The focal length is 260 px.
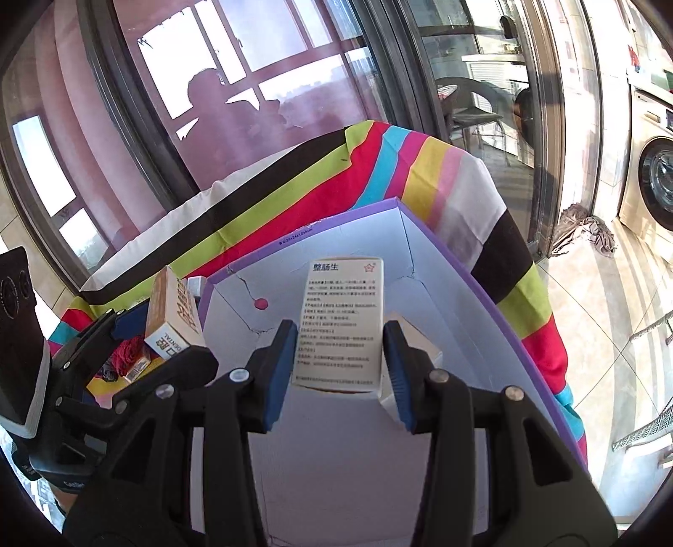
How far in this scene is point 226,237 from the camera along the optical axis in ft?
1.501

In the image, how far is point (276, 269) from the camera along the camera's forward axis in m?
0.295

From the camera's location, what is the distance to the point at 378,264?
12.9cm

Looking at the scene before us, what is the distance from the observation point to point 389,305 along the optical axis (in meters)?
0.308

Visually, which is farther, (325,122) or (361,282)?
(325,122)

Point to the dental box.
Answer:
(174, 315)

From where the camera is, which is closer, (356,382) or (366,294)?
(356,382)

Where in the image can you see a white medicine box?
(342, 324)

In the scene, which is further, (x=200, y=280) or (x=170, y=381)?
(x=200, y=280)

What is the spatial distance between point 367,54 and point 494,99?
5.703 ft

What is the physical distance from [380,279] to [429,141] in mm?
191

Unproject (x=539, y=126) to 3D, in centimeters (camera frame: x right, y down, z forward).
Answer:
(73.8, -51.0, 64.9)

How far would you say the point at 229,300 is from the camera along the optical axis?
29.7 cm

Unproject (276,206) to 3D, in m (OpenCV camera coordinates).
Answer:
(-0.118, -0.102, 0.451)

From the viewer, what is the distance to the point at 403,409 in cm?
7.3

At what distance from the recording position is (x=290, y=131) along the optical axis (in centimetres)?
55.0

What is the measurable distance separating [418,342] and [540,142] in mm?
1031

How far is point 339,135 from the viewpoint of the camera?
0.421m

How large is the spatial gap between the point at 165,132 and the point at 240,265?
41.9 centimetres
